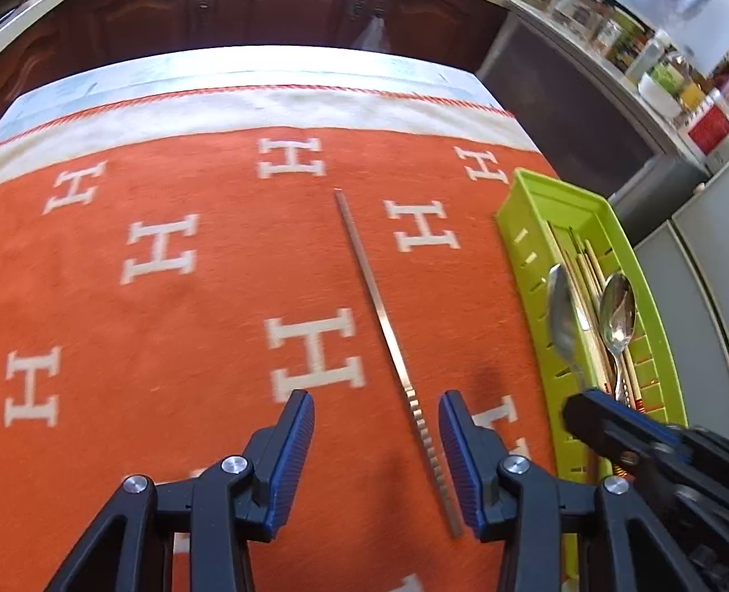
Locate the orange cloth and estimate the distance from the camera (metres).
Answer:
(161, 316), 0.166 metres

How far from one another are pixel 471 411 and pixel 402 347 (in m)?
0.055

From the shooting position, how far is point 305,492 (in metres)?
0.145

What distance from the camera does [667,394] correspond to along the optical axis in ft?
0.606

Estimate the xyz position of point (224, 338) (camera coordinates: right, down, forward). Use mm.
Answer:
(-73, 22, 171)

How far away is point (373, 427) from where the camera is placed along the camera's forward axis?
16.8cm

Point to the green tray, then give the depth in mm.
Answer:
(534,215), 213 mm

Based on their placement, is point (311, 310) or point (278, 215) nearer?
point (311, 310)

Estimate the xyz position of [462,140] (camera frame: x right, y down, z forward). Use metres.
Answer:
(0.096, -0.156, 0.313)

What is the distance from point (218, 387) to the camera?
0.521 ft

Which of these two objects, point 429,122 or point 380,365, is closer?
point 380,365

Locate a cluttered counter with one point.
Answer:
(670, 79)

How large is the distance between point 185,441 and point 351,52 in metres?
0.452

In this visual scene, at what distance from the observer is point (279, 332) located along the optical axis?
180 millimetres

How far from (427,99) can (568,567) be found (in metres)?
0.441

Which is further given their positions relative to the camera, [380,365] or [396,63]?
[396,63]

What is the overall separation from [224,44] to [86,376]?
83.3cm

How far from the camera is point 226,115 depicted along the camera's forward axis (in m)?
0.252

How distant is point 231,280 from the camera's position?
187mm

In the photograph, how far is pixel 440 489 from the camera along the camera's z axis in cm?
15.8

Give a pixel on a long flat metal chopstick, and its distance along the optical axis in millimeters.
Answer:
(385, 327), 195 millimeters
